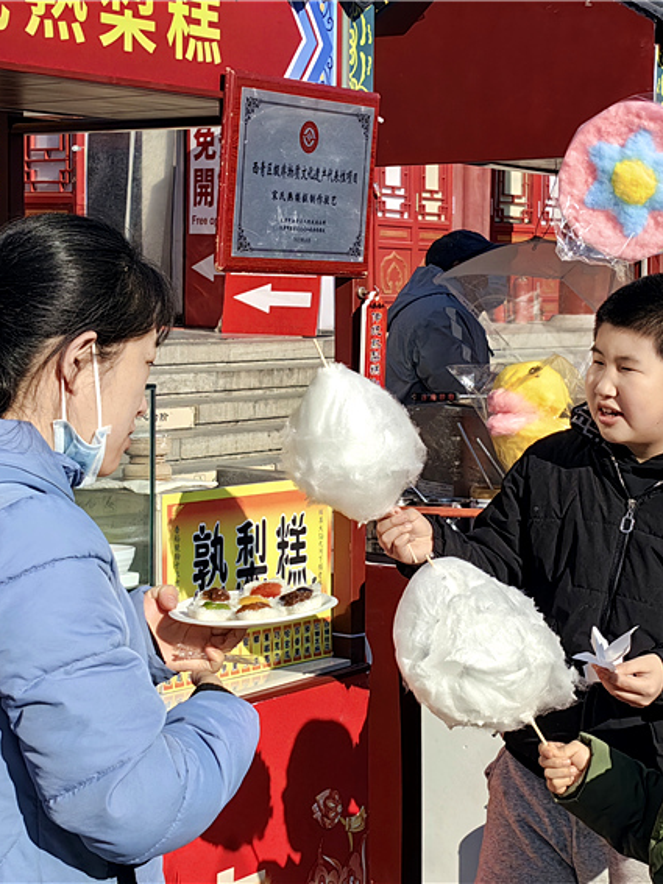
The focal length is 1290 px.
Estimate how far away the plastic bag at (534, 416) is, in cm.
421.9
